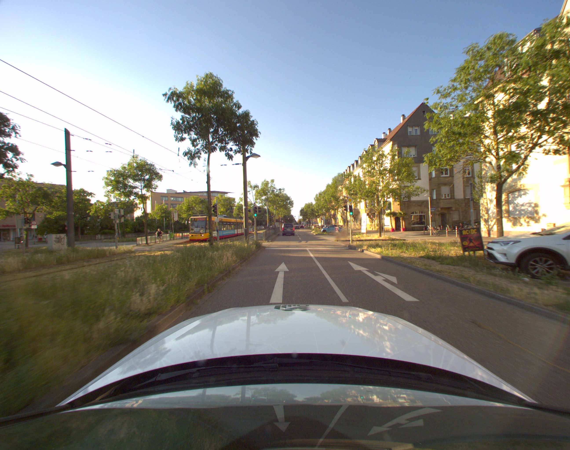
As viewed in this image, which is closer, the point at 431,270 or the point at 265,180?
the point at 431,270

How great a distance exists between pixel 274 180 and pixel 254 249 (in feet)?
74.8

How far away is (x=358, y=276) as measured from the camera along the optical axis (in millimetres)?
6345

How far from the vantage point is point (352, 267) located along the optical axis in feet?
24.9

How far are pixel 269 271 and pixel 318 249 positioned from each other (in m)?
6.98

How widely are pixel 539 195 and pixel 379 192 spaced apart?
10205 mm

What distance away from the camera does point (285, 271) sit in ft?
23.5

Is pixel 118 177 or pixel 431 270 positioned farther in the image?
pixel 118 177

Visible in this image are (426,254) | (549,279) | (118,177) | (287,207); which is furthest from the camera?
(287,207)

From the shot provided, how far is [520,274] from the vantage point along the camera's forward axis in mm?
5406

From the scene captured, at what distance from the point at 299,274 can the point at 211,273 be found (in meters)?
2.68

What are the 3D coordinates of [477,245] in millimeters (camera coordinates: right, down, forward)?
(7241, 819, 8208)

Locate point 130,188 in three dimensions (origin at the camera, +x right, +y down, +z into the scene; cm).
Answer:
(-1432, -311, 1926)

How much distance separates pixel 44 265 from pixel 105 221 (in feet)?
121

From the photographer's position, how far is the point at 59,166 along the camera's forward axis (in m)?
14.4

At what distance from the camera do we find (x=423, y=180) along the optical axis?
1375 inches

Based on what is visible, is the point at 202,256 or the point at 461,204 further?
the point at 461,204

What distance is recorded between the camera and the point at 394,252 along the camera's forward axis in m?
10.8

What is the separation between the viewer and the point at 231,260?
7.84 m

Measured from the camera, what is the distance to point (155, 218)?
44757 mm

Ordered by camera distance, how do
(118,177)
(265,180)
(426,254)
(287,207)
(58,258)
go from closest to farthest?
(426,254), (58,258), (118,177), (265,180), (287,207)

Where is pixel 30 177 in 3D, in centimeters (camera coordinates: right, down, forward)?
(-2638, -462, 2173)

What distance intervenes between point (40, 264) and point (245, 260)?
9972mm
